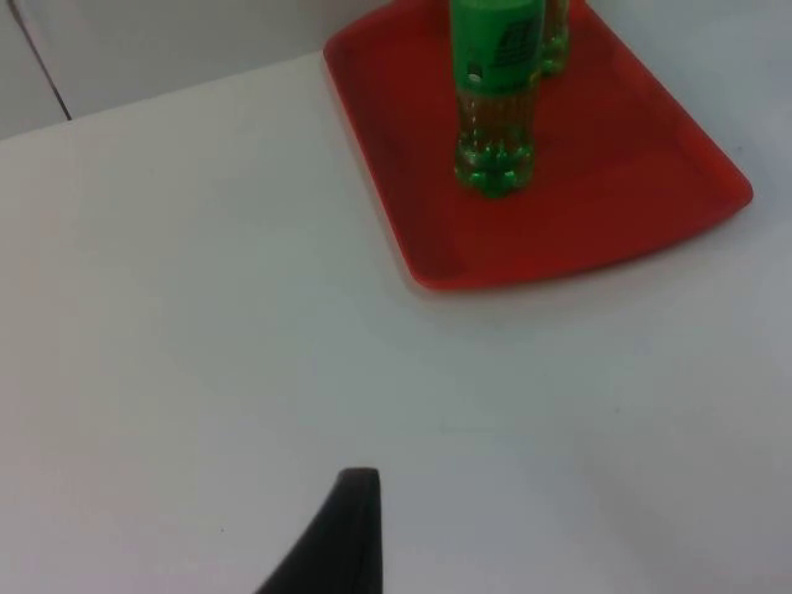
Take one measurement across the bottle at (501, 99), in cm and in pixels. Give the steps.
Physical size ≈ 5.3 cm
Edges: (458, 99), (535, 99)
Size in pixels = 535 - 458 = 77 px
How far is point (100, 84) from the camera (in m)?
0.689
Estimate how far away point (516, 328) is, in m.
0.507
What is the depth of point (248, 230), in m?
0.591
